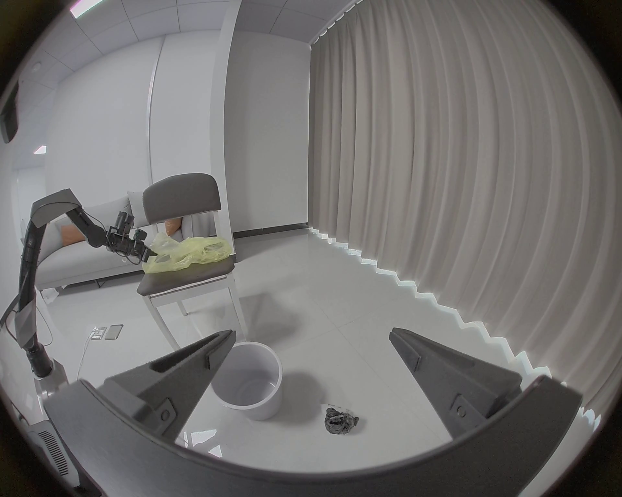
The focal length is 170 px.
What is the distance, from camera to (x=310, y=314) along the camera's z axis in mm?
958

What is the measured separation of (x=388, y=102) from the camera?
986 millimetres

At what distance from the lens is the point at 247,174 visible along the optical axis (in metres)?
1.92

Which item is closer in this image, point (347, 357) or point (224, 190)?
point (347, 357)

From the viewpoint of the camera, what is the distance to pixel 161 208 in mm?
627

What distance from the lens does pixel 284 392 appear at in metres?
0.53

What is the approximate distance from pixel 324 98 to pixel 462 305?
2.42 meters

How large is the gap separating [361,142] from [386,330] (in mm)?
1503

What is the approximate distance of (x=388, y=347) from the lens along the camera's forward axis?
0.72 metres

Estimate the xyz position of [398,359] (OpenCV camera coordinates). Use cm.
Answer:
(41.2, 52.4, 64.8)

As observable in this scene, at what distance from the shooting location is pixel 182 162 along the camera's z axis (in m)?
1.46

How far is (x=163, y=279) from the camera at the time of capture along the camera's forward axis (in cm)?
47.5

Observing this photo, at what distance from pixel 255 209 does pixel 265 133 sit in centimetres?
99.1

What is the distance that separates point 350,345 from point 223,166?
152.5cm

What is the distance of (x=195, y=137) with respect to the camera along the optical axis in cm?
141.1

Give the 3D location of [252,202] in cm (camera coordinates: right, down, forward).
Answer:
(-75.6, -59.7, 206.3)

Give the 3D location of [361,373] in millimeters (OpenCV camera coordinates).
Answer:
(215, 536, 605)

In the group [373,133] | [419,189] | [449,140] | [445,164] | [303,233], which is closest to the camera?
[449,140]

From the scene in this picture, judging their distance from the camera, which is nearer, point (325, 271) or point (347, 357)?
point (347, 357)

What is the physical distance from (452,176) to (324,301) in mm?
1094

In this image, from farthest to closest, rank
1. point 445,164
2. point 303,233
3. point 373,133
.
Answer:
point 303,233
point 373,133
point 445,164

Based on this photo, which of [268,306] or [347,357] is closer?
[347,357]

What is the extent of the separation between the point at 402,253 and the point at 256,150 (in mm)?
1983
